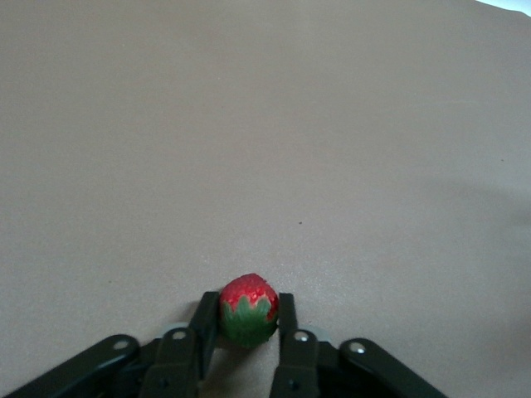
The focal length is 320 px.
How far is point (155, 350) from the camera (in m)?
0.12
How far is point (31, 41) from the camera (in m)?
0.20
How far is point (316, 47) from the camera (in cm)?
29.5
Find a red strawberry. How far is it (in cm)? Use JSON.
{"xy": [247, 300], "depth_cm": 14.4}
